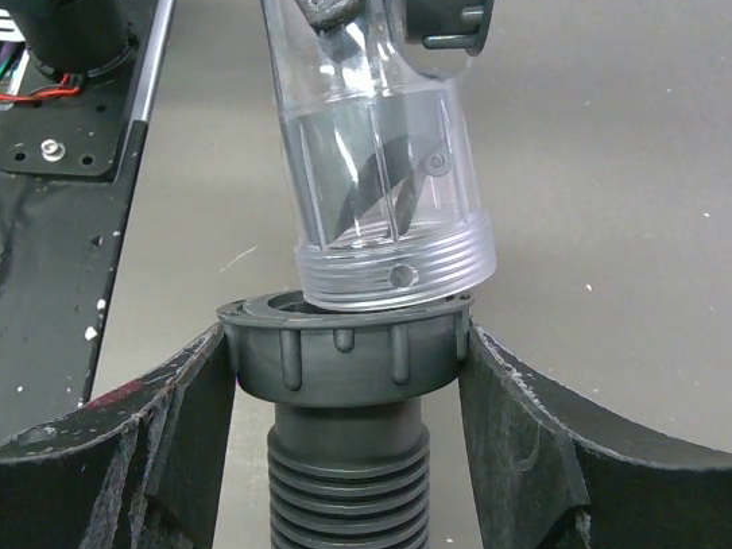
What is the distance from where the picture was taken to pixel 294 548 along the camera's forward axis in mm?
133

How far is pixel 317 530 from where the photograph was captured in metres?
0.128

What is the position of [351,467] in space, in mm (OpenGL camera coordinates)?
(-4, -46, -128)

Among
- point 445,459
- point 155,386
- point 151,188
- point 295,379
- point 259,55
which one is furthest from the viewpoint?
point 259,55

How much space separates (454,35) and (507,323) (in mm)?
216

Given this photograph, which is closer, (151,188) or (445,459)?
(445,459)

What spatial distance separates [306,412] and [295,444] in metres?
0.010

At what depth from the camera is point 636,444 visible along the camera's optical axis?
72mm

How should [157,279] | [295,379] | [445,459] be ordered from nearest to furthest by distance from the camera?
[295,379], [445,459], [157,279]

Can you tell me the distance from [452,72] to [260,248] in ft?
0.634

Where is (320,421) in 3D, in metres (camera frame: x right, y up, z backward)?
(-0.011, -0.035, -0.127)

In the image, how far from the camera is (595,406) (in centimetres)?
9.3

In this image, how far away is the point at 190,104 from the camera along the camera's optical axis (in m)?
0.354

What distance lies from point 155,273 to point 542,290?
9.13 inches

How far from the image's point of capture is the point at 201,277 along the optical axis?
0.309 metres

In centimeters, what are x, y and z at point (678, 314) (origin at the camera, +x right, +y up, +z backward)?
(19.4, -2.5, -32.5)

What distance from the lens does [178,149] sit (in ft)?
1.116

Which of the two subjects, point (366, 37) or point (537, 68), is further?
point (537, 68)

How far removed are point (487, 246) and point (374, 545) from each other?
0.080 m

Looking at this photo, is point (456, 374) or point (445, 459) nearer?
point (456, 374)

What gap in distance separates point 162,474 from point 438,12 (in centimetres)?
11.1

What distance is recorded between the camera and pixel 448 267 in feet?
0.425

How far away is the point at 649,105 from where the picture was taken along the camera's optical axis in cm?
38.5
